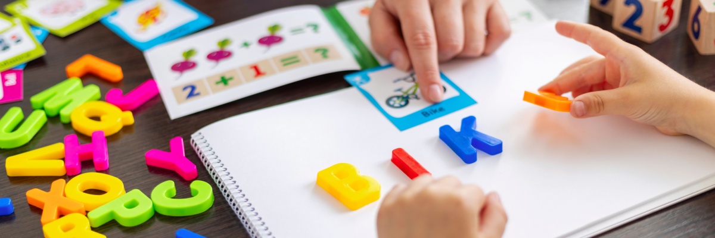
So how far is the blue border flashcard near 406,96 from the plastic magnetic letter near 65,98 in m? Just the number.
0.208
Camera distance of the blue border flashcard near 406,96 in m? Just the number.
0.597
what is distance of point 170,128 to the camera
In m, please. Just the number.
0.578
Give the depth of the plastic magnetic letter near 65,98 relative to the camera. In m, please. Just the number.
0.593
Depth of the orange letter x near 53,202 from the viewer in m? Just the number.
0.518
